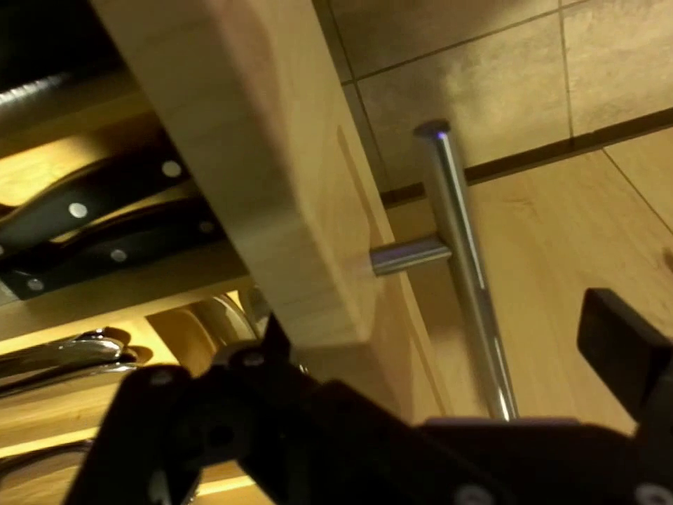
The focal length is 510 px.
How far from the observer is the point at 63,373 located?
9.78 inches

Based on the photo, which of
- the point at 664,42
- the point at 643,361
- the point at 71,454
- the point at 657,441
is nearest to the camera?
the point at 657,441

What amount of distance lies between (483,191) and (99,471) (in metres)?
0.84

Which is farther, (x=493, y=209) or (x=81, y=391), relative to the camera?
(x=493, y=209)

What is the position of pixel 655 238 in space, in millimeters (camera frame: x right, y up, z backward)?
(407, 18, -649)

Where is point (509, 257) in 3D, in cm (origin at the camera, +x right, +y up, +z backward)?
(24.7, -0.7, -72.9)

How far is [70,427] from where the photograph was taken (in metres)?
0.25

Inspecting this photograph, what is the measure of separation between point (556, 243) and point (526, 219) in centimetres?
7.1

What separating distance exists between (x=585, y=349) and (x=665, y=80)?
0.89 metres

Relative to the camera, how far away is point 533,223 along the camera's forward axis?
0.76 m

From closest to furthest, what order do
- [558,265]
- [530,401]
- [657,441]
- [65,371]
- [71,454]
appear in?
[657,441] < [65,371] < [71,454] < [530,401] < [558,265]

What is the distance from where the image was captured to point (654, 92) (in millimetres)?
854

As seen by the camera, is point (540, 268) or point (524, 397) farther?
point (540, 268)

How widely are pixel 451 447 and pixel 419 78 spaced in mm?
834

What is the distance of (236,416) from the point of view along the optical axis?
0.372ft

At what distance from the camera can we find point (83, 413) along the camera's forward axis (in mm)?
248

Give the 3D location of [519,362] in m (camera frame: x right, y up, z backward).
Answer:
(0.212, -0.128, -0.593)

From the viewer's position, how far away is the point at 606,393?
0.53 meters

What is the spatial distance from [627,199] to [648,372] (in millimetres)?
686

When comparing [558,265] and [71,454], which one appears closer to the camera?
[71,454]

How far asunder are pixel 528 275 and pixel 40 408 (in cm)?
59.5

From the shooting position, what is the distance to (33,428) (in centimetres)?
25.3

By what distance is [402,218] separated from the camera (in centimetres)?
90.4
